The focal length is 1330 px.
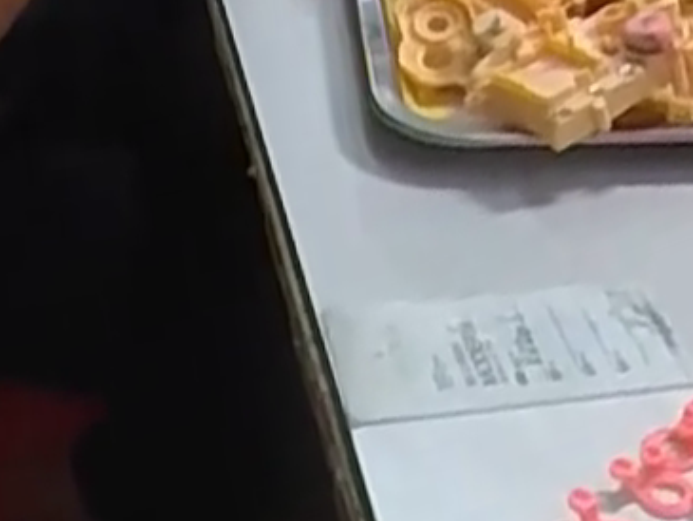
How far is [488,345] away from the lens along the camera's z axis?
45.5 cm

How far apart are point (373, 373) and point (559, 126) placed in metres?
0.14

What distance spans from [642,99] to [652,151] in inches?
0.94

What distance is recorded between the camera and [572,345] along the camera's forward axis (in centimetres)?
45.5

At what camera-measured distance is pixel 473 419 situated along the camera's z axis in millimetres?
425

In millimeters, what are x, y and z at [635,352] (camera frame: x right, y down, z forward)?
(98, 31, 454)

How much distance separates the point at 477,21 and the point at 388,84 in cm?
5.0

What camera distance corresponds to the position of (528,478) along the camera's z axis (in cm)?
40.1

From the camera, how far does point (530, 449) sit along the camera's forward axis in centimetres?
41.3

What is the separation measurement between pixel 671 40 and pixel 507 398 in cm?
18.5

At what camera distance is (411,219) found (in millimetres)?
554

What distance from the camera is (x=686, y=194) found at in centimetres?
54.2

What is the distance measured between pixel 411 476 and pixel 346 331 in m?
0.07

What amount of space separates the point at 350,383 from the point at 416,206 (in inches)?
5.38

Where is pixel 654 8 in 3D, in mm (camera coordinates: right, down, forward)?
(128, -104, 547)

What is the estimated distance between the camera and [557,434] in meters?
0.42

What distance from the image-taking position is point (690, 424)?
41.0cm

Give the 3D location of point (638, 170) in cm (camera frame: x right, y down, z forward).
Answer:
(12.0, -3.7, 54.4)
